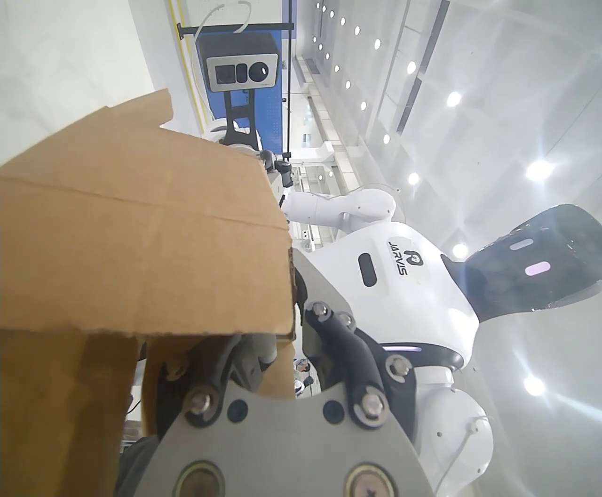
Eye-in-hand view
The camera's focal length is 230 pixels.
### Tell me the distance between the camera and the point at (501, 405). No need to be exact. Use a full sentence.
The range from the camera to the point at (501, 405) is 3.3 m.

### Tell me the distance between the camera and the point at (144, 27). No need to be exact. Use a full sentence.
The range from the camera to the point at (144, 27) is 1.5 m.

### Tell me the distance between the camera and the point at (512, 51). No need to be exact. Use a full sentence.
The range from the camera to the point at (512, 51) is 2.8 m.

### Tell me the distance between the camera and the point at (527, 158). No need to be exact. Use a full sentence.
The range from the camera to the point at (527, 158) is 3.0 m.

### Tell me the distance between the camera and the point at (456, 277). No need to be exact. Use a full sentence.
The range from the camera to the point at (456, 277) is 0.4 m.

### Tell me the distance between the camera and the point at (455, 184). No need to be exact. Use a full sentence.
The range from the camera to the point at (455, 184) is 4.0 m.

